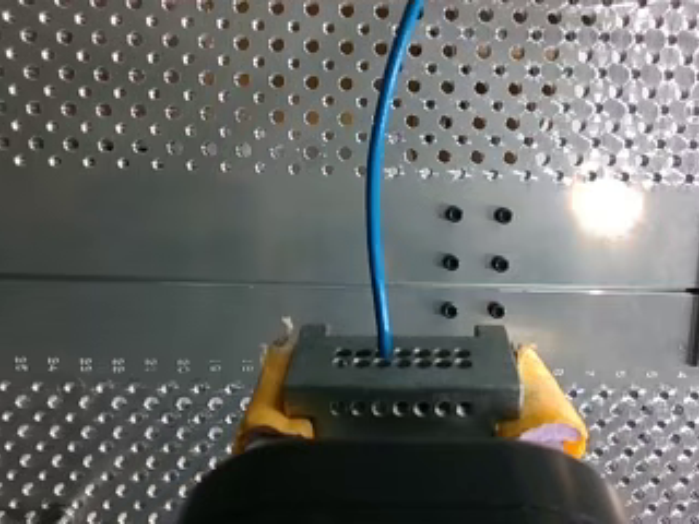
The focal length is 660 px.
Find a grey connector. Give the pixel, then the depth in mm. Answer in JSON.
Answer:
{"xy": [403, 378], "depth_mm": 112}

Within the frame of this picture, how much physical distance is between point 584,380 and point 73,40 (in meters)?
0.370

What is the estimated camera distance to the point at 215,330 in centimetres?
41.7

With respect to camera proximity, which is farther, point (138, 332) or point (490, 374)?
point (138, 332)

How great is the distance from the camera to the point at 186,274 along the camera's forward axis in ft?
1.351

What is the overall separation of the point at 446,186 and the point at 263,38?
5.38 inches

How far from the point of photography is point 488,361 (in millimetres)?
116

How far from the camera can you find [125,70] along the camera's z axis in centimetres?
39.2

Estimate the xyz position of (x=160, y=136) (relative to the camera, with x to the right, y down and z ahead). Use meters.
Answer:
(-0.111, -0.074, 0.398)

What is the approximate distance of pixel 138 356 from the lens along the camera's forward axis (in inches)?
16.59

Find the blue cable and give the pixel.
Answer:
(376,186)

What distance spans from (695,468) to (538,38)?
0.298 meters

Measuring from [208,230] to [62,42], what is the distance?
132 millimetres

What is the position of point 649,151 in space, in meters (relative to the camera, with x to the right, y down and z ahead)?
(0.182, -0.067, 0.391)

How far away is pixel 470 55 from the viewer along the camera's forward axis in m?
0.385

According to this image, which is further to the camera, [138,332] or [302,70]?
[138,332]

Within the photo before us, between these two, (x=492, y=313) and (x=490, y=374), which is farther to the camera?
(x=492, y=313)

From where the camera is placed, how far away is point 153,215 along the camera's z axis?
0.406 metres

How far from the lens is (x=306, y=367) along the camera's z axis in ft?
0.383
